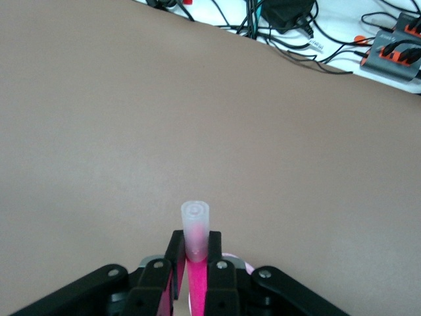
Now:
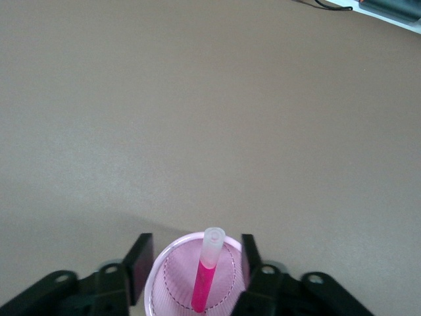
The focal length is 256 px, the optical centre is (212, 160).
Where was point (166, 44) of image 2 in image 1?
[201, 106]
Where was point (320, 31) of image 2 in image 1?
[324, 92]
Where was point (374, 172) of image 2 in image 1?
[364, 212]
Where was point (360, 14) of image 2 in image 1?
[360, 77]
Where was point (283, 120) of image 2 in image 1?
[290, 167]
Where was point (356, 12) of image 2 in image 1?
[356, 76]
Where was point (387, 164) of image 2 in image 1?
[375, 205]
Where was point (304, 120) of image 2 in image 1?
[308, 168]
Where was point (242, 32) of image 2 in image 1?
[260, 95]
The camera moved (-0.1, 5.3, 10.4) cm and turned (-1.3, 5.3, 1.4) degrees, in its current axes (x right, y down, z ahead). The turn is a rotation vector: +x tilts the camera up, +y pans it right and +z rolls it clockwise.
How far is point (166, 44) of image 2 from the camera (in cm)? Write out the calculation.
In image 1: (201, 106)
Lens distortion: small
Without the rotation = (201, 106) rotated by (1.3, -5.3, -1.4) degrees = (176, 100)
Parallax in y = 100 − 44 = 56 px
Pixels from centre = 100 − 160 = -60 px
Depth = (focal length × move down − pixels from centre × move ahead) ÷ parallax = (256 × 5.3 − (-60) × 10.4) ÷ 56 = (1356.8 − (-624)) ÷ 56 = 1980.8 ÷ 56 = 35.4 cm
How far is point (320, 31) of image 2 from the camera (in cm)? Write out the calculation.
In image 1: (324, 92)
Lens distortion: small
Without the rotation = (324, 92) rotated by (1.3, -5.3, -1.4) degrees = (296, 86)
Parallax in y = 86 − 31 = 55 px
Pixels from centre = 86 − 160 = -74 px
Depth = (focal length × move down − pixels from centre × move ahead) ÷ parallax = (256 × 5.3 − (-74) × 10.4) ÷ 55 = (1356.8 − (-769.6)) ÷ 55 = 2126.4 ÷ 55 = 38.7 cm
